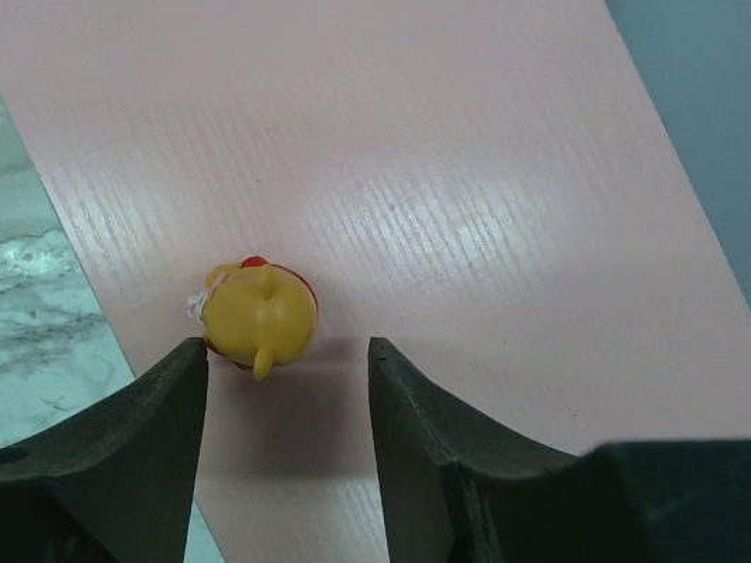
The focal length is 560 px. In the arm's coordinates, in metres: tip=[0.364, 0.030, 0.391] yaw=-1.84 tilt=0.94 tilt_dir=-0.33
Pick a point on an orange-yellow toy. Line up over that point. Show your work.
Orange-yellow toy: pixel (257, 308)
Spot straight below the gripper: (287, 348)
Offset right in the picture ≈ -0.008 m
Offset up in the picture ≈ 0.011 m
Picture right, in the arm's axes = (cos(yaw), sin(yaw)) = (cos(-1.84), sin(-1.84)) = (-0.266, -0.964)
Picture up, in the arm's axes = (-sin(yaw), cos(yaw)) = (0.964, -0.266)
Move = offset right × picture right + offset up × picture up = -0.008 × (-0.266, -0.964) + 0.011 × (0.964, -0.266) = (0.013, 0.005) m
Goal = tip + move = (0.364, 0.030) + (0.013, 0.005) = (0.377, 0.035) m
Length of the move = √(0.013² + 0.005²) = 0.014 m
Already lined up (within 0.02 m)? 0.014 < 0.02, so yes
